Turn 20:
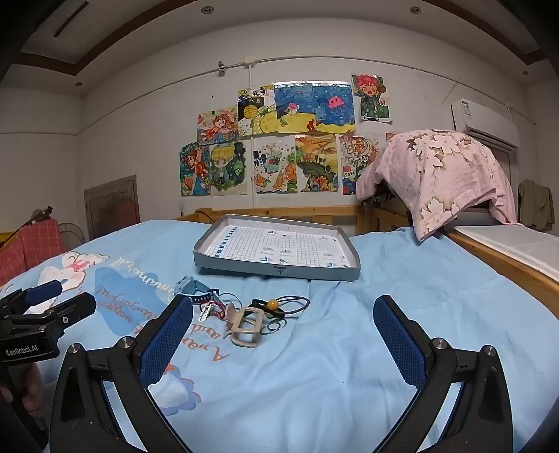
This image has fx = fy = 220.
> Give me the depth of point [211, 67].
117.0 centimetres
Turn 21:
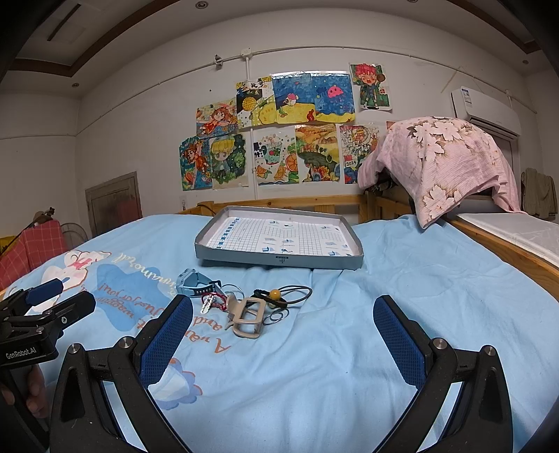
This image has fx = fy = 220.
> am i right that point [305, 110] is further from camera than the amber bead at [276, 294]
yes
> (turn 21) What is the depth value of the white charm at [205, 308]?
31.3 centimetres
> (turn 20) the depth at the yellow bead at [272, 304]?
32.0 centimetres
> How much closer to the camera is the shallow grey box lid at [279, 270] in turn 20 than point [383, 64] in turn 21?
57.2 centimetres
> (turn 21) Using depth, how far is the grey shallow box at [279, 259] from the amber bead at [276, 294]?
10.2 centimetres
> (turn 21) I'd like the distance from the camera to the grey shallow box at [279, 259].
41.3 centimetres
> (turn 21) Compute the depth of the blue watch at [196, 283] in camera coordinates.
36.9 centimetres
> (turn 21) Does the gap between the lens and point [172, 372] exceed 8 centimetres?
yes
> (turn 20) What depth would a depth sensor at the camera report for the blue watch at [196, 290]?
37.2 centimetres
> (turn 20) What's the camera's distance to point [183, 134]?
131.5 centimetres
